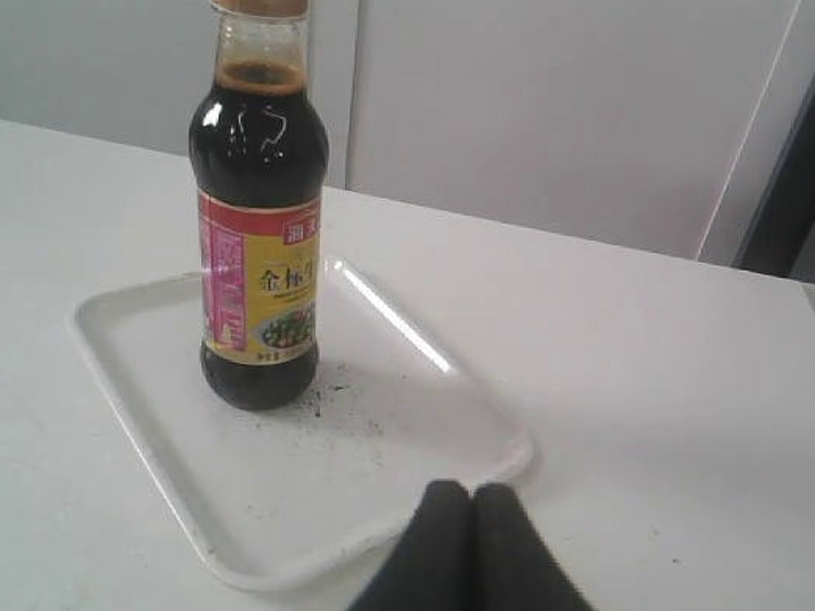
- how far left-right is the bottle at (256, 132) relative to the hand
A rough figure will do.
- 9 cm to the left.
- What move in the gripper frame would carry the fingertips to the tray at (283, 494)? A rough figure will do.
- 9 cm to the left, 14 cm down, 25 cm forward.
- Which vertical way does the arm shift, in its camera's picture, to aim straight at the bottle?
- Up.
